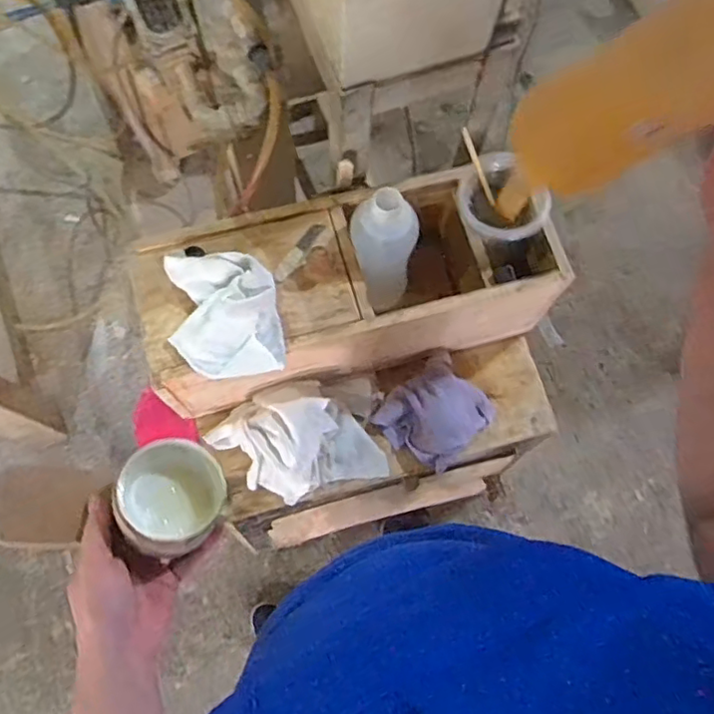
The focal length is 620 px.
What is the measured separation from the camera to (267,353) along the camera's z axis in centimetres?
70.3

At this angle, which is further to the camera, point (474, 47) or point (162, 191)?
point (162, 191)

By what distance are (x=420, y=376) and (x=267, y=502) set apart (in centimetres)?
27.4

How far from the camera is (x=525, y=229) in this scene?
0.77 meters

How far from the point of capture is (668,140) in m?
0.35

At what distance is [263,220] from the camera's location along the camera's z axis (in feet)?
2.53

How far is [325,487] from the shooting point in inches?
33.83

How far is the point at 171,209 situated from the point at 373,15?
1.15 meters

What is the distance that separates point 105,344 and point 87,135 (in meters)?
0.65

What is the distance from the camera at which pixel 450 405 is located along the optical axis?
2.786ft

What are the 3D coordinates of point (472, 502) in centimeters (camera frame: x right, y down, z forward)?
(26.1, 32.9, 139.6)

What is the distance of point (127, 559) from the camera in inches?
18.06

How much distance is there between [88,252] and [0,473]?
570 millimetres

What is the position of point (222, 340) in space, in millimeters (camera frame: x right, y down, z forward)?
(-154, -19, 706)

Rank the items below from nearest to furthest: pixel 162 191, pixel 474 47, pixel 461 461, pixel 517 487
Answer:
1. pixel 474 47
2. pixel 461 461
3. pixel 517 487
4. pixel 162 191

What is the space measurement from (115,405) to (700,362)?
1.29m

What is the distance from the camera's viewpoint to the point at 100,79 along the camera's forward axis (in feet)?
4.57

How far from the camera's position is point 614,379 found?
1488mm

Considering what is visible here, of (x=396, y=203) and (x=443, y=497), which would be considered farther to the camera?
(x=443, y=497)

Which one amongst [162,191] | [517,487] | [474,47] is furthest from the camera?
[162,191]

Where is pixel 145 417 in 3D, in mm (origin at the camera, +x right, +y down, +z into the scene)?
(-326, 93, 946)

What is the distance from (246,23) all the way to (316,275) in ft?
0.96

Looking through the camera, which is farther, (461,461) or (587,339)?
(587,339)
